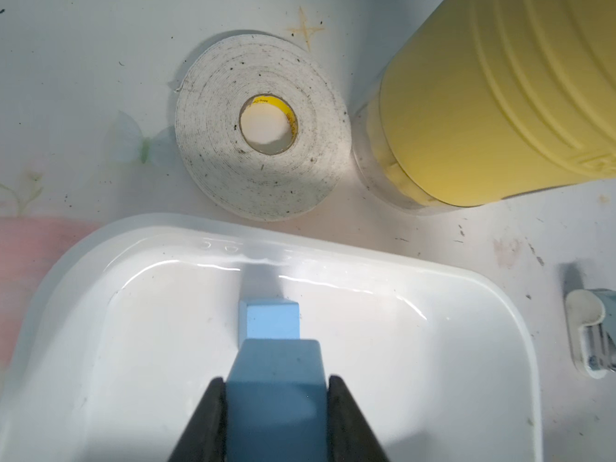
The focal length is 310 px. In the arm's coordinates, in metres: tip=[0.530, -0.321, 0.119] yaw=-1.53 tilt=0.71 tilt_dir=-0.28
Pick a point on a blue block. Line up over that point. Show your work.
Blue block: at (275, 391)
Going straight down, the gripper lands at: (276, 380)
Gap right in the picture ≈ -0.004 m
Gap up in the picture ≈ 0.002 m
Picture right, in the arm's axes = (cos(yaw), sin(yaw)) = (cos(-1.53), sin(-1.53)) = (0.041, -0.999)
Picture up, in the arm's axes = (-sin(yaw), cos(yaw)) = (0.999, 0.041)
Move = gap right × picture right + gap up × picture up = -0.004 × (0.041, -0.999) + 0.002 × (0.999, 0.041) = (0.002, 0.004) m
Goal = tip + move = (0.530, -0.321) + (0.002, 0.004) = (0.532, -0.317) m
Distance to move = √(0.002² + 0.004²) = 0.004 m
Lined up before moving (within 0.02 m)? 0.004 < 0.02, so yes
